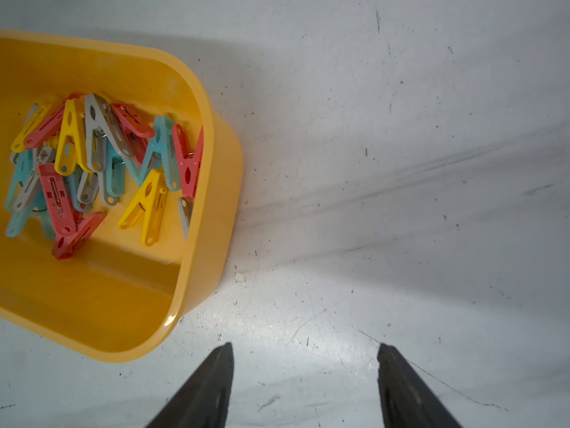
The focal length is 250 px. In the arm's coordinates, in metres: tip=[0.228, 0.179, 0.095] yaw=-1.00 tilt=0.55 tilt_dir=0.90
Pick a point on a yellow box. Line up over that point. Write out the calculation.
Yellow box: pixel (106, 302)
Going straight down, the gripper lands at: (331, 302)
Error right in the image: about -0.164 m
Error up in the image: about -0.004 m
Image right, in the arm's axes = (cos(yaw), sin(yaw)) = (cos(-1.00), sin(-1.00)) = (0.540, -0.841)
Image up, in the arm's axes = (-sin(yaw), cos(yaw)) = (0.841, 0.540)
Move = error right * image right + error up * image up = -0.164 * (0.540, -0.841) + (-0.004) * (0.841, 0.540) = (-0.092, 0.136) m
Target = tip + move = (0.228, 0.179) + (-0.092, 0.136) = (0.136, 0.315) m
Length of the move = sqrt((-0.092)^2 + 0.136^2) = 0.164 m
Lined up already (within 0.02 m)? 0.164 >= 0.02, so no
